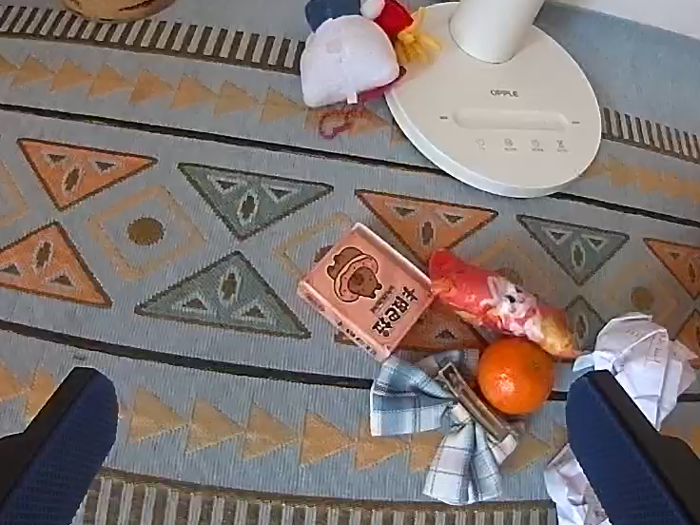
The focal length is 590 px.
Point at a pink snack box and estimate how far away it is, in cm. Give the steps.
Location: (365, 304)
Opposite edges: (323, 255), (413, 326)
Apparent size = sqrt((413 - 323)**2 + (326 - 255)**2) = 115 px
True size ~ 5.6 cm
Distance = focal length * true size / apparent size = 590 * 5.6 / 115 = 28.7 cm
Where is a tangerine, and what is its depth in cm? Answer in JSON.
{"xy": [515, 376], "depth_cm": 26.3}
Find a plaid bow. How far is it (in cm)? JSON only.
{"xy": [451, 433], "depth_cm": 26.8}
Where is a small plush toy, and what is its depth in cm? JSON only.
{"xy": [346, 57], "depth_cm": 32.9}
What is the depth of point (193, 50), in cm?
35.7
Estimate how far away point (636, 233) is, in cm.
35.7
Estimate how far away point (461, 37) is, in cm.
37.4
